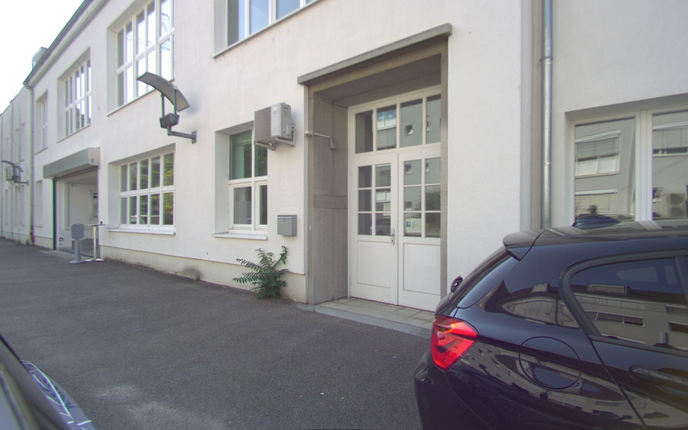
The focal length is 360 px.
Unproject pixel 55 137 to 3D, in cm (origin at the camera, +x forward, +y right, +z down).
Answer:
(1630, -1293, -338)

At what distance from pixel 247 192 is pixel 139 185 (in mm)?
7422

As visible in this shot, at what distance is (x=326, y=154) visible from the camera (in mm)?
5830

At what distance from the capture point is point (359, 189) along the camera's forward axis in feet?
20.0

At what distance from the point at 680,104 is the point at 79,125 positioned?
58.5ft

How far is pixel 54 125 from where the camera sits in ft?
53.4

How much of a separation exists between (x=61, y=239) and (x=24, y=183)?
22.0ft

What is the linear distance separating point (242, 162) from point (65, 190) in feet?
45.2

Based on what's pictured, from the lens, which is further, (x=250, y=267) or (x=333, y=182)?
(x=250, y=267)

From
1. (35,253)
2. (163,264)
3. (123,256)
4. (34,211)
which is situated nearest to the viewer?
(163,264)

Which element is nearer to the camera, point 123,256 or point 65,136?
point 123,256

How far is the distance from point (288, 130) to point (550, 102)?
3.52 meters

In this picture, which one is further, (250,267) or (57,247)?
(57,247)

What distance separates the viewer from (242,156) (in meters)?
7.94

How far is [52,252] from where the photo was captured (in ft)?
51.6

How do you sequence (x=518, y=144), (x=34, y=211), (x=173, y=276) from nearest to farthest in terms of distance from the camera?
(x=518, y=144) → (x=173, y=276) → (x=34, y=211)

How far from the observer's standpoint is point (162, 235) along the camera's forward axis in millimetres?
9017

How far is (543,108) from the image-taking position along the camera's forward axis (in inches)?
159

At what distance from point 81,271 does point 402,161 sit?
8788mm

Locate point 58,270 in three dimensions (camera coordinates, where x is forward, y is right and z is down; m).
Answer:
(9.59, -7.51, 1.47)

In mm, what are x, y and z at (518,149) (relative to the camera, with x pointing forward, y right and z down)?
(3652, 1840, -636)

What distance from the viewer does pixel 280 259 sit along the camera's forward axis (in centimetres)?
604

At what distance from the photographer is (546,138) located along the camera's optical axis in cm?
400
